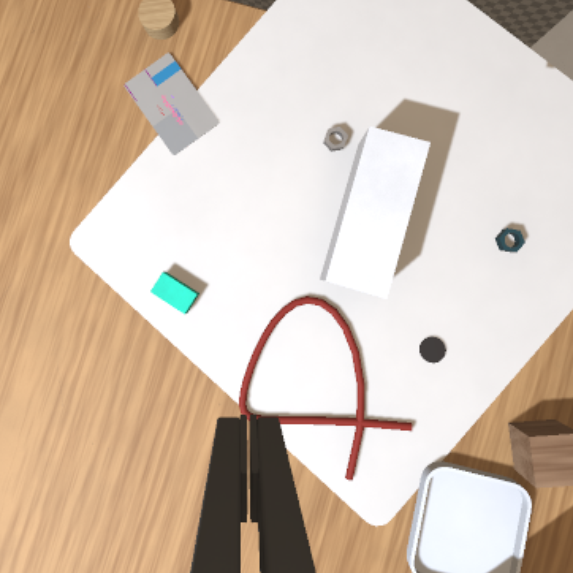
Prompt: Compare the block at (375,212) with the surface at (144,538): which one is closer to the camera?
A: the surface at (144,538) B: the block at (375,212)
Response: B

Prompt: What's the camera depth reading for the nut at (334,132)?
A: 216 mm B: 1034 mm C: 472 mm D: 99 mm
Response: C

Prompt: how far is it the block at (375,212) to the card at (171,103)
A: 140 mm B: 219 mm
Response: B

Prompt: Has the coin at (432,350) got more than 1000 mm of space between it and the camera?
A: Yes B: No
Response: B

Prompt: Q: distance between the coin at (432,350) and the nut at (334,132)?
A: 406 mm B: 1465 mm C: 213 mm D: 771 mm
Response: C

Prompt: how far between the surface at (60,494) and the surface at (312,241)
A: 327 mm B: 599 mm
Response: A

